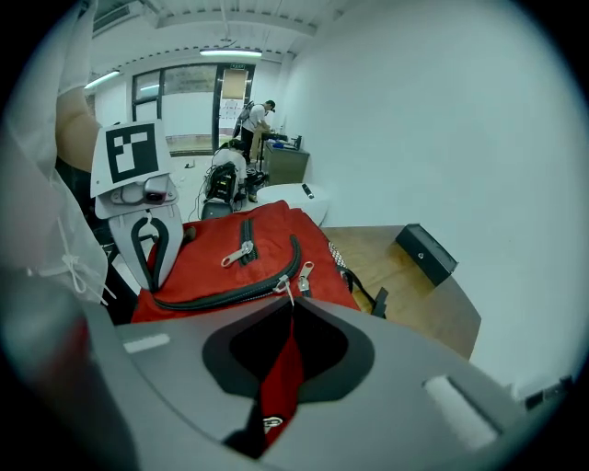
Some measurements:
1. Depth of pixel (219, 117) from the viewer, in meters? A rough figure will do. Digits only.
2.83
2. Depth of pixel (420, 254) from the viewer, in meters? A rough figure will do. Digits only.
0.40
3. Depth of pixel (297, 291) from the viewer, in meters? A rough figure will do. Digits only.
0.15
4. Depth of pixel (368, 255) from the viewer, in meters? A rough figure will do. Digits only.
0.40
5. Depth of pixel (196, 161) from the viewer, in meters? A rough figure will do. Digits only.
2.63
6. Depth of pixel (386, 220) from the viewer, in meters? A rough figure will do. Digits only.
0.72
